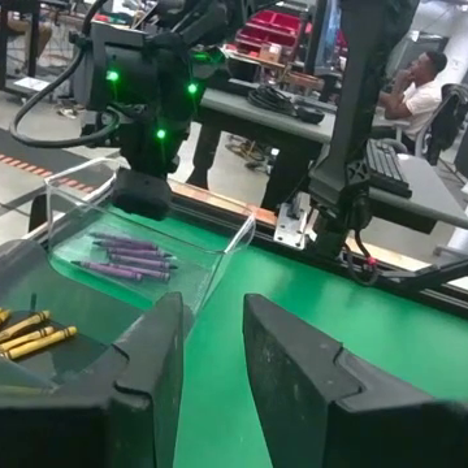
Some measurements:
Operator: If the gold crayon at pixel <40, 316> slides right in the image, does the sideways gap between it and the purple crayon at pixel <111, 271> get smaller?
Robot: yes
Operator: Would lifting the purple crayon at pixel <111, 271> straight up in the picture leave it on the right side of the image?
Robot: no
